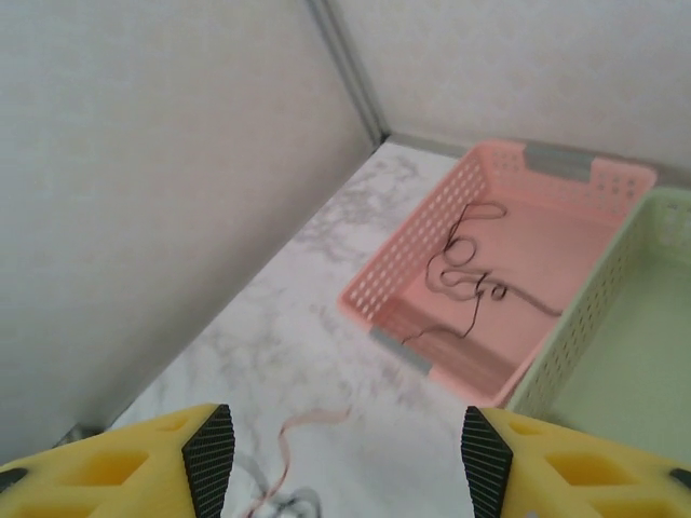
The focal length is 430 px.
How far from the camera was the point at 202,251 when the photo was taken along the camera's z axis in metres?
0.698

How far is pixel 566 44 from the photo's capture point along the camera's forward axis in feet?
1.471

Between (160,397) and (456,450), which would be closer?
(456,450)

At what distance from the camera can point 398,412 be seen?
0.460 metres

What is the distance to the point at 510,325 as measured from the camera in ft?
1.519

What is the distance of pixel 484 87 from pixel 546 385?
0.401m

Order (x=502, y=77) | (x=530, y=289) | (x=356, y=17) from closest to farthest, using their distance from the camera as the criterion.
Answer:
(x=530, y=289)
(x=502, y=77)
(x=356, y=17)

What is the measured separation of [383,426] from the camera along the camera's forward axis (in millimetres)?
458

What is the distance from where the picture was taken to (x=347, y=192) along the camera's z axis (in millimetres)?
739

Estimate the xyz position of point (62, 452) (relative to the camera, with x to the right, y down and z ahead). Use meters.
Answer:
(-0.047, 0.031, 0.069)

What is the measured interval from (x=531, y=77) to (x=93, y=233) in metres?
0.602

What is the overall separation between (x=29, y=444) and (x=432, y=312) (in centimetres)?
62.5

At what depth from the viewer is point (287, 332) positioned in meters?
0.600

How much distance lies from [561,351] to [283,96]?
559 mm

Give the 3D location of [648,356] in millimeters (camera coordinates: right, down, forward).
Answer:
(277, 87, 387)

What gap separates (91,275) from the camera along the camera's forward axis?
1.964ft

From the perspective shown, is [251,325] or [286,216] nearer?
[251,325]

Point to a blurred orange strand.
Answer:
(283,432)
